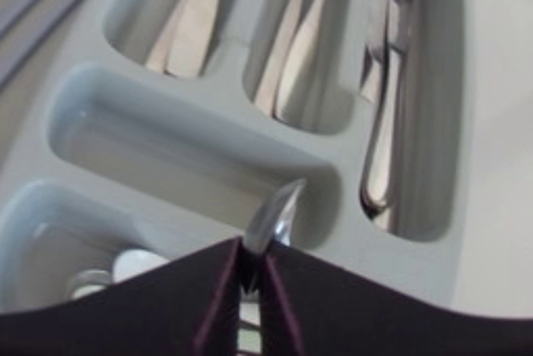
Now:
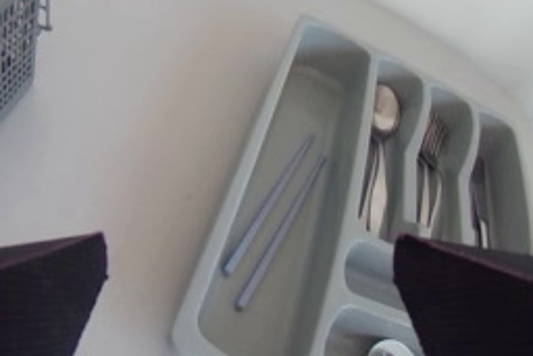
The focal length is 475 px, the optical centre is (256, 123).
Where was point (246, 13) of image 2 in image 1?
out of view
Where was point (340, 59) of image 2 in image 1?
out of view
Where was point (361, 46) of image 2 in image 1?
out of view
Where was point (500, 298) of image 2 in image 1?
on the gripper
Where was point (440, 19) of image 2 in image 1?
out of view
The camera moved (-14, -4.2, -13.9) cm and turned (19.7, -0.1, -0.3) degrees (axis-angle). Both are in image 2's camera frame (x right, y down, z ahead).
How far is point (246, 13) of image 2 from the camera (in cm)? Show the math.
Same point in image 1: out of view, so can't triangulate
Estimated depth ≈ 56.2 cm
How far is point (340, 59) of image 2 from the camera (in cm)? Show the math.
Same point in image 1: out of view, so can't triangulate
Estimated depth ≈ 49.4 cm
